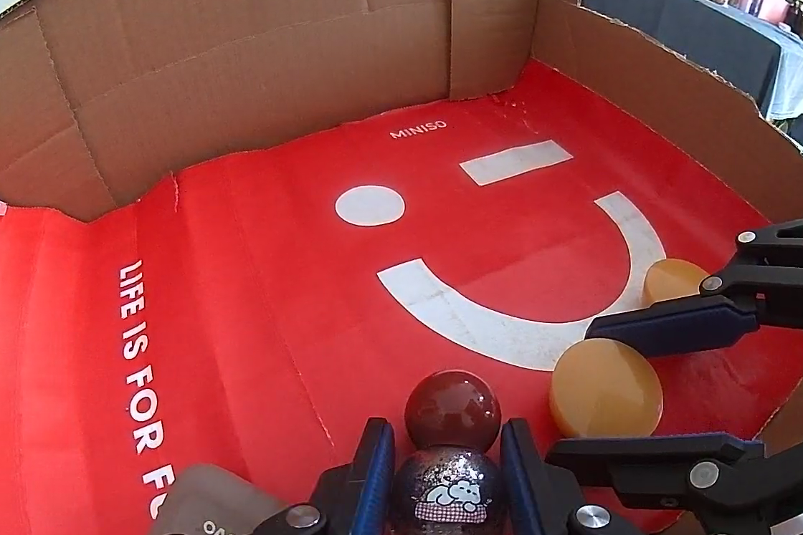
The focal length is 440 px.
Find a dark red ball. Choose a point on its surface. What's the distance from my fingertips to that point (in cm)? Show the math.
Where the fingertips would meet: at (443, 434), depth ≈ 13.1 cm
Dark red ball: at (449, 407), depth ≈ 11.2 cm
Forward = object depth − fingertip depth = 11.2 − 13.1 = -1.9 cm
Right of the fingertips ≈ 0.2 cm
Down from the fingertips ≈ -1.2 cm
Straight-line distance = √(forward² + right² + down²) = √((-1.9)² + 0.2² + (-1.2)²) = 2.3 cm
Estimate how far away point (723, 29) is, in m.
0.705
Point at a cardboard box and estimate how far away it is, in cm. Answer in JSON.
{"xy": [310, 16], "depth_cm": 17.9}
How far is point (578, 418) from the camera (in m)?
0.123
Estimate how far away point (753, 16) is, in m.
0.911
